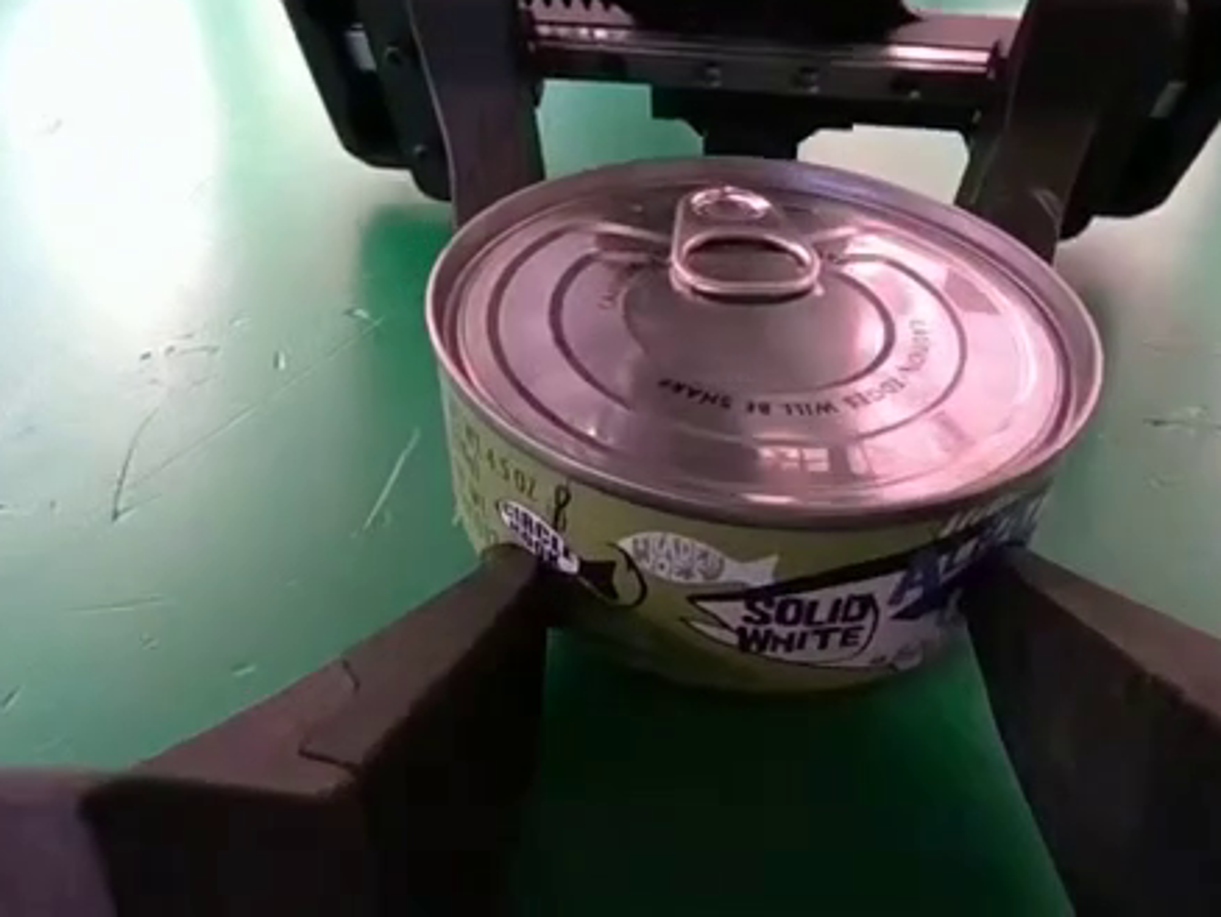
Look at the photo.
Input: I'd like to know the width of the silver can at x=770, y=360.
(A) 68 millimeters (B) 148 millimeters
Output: (A) 68 millimeters
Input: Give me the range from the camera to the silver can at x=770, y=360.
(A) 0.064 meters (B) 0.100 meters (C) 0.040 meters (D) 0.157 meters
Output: (B) 0.100 meters
